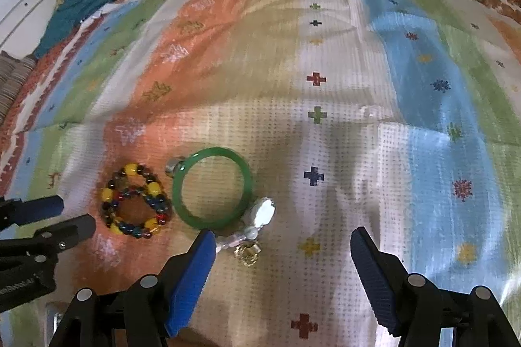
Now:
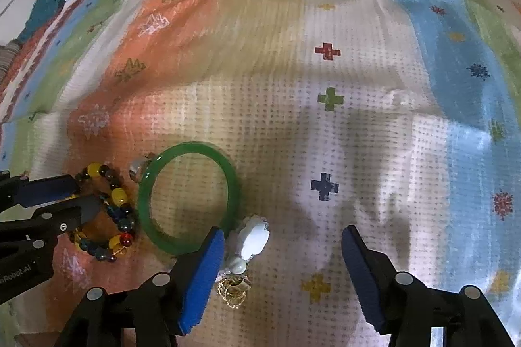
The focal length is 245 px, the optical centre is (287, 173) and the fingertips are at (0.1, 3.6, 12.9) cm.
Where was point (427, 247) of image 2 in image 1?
[395, 220]
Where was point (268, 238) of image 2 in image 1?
[274, 212]
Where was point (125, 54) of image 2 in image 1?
[151, 78]
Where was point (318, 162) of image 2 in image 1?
[309, 159]
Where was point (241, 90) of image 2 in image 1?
[252, 109]
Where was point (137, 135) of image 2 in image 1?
[170, 142]
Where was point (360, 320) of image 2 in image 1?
[344, 271]
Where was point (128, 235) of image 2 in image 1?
[164, 216]
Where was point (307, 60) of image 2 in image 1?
[300, 86]
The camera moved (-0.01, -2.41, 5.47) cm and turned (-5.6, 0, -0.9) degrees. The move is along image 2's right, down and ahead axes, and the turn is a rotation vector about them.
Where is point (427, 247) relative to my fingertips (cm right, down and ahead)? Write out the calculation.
Same point in image 1: (395, 220)
Lens distortion: too large to triangulate
Estimated depth ~ 12.4 cm
Right of the camera ~ 8.4 cm
Down from the camera ~ 4.4 cm
Offset = (right, down, depth) - fingertips = (8.4, 4.4, 12.4) - (0.1, 3.6, 12.9) = (8.3, 0.8, -0.5) cm
Between the fingers? no
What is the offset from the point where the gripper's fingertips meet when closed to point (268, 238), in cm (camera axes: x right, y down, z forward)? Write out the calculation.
Same point in image 1: (274, 212)
Lens distortion: small
With the camera's turn undone = (274, 212) rotated by (5.6, 0, 0.9) degrees = (274, 188)
Parallax in y = 188 - 238 = -50 px
Pixels from centre = 188 - 173 = 15 px
Depth = (focal length * move down - pixels from centre * move ahead) / parallax = (245 * (-2.41) - 15 * 5.47) / (-50) = (-590.45 - 82.05) / (-50) = -672.5 / (-50) = 13.4 cm
Right of the camera = (x - centre x) * depth / focal length = (268 - 287) * 13.4 / 245 = -1.0 cm
Down from the camera = (y - centre y) * depth / focal length = (238 - 173) * 13.4 / 245 = 3.6 cm
Offset = (right, down, depth) - fingertips = (-1.0, 3.6, 13.4) - (0.1, 3.6, 12.9) = (-1.1, 0.0, 0.5) cm
Between the fingers? yes
